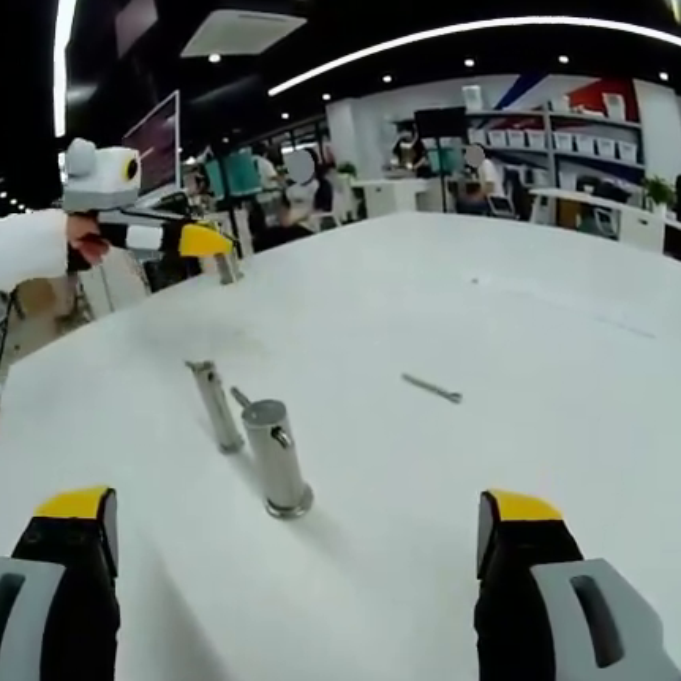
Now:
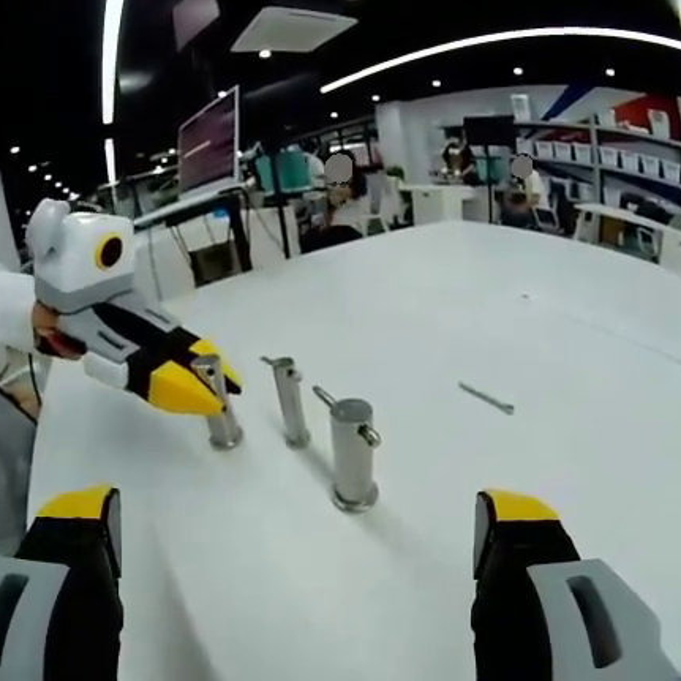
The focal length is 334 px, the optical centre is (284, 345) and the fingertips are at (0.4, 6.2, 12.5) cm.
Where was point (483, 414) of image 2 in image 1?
[428, 405]
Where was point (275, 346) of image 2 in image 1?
[215, 350]
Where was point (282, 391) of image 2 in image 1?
[205, 395]
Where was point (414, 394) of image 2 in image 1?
[354, 389]
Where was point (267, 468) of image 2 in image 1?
[202, 474]
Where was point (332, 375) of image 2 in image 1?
[272, 375]
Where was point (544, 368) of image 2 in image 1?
[495, 352]
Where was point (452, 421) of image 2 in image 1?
[394, 414]
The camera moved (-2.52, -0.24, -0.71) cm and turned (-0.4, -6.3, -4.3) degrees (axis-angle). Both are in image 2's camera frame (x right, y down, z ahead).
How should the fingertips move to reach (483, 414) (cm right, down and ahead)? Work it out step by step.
In image 1: (428, 405)
Lens distortion: too large to triangulate
Depth by eye ≈ 20.8 cm
Right of the camera ≈ 14.4 cm
Down from the camera ≈ 5.0 cm
Offset = (right, down, depth) - fingertips = (14.4, 5.0, 20.8) - (0.4, 6.2, 12.5) = (14.0, -1.2, 8.3) cm
Between the fingers? no
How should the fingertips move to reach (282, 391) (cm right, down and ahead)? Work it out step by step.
In image 1: (205, 395)
Lens distortion: small
Without the rotation = (205, 395) rotated by (0.4, 6.3, 4.3) degrees = (240, 387)
Disparity in x = 240 - 282 = -42 px
Pixels from centre = 240 - 284 = -44 px
Depth = (focal length · move right - pixels from centre · move ahead) / disparity = (334 · (-2.52) - (-44) · (-0.71)) / (-42) = (-841.68 - 31.24) / (-42) = -872.92 / (-42) = 20.8 cm
Right of the camera = (x - centre x) · depth / focal length = (282 - 284) · 20.8 / 334 = -0.1 cm
Down from the camera = (y - centre y) · depth / focal length = (391 - 345) · 20.8 / 334 = 2.9 cm
Offset = (right, down, depth) - fingertips = (-0.1, 2.9, 20.8) - (0.4, 6.2, 12.5) = (-0.5, -3.3, 8.3) cm
Between the fingers? no
